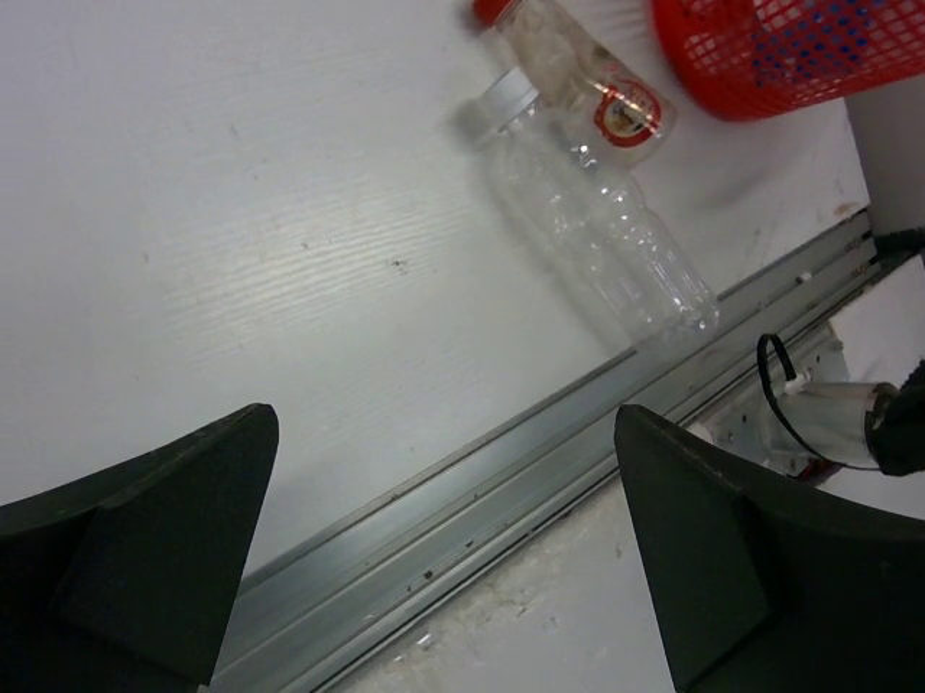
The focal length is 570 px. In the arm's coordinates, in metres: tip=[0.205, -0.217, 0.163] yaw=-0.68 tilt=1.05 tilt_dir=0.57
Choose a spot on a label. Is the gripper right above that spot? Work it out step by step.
Label: at (627, 116)
Spot straight below the gripper: (300, 409)
Offset right in the picture ≈ 0.183 m
Offset up in the picture ≈ 0.180 m
Picture right, in the arm's axes = (cos(yaw), sin(yaw)) = (cos(-0.68), sin(-0.68)) = (0.778, -0.629)
Picture up, in the arm's axes = (-sin(yaw), cos(yaw)) = (0.629, 0.778)
Move = offset right × picture right + offset up × picture up = 0.183 × (0.778, -0.629) + 0.180 × (0.629, 0.778) = (0.256, 0.025) m
Target = tip + move = (0.205, -0.217) + (0.256, 0.025) = (0.461, -0.192) m
Distance to move = √(0.256² + 0.025²) = 0.257 m
Lined up (within 0.02 m)? 0.257 ≥ 0.02, so no
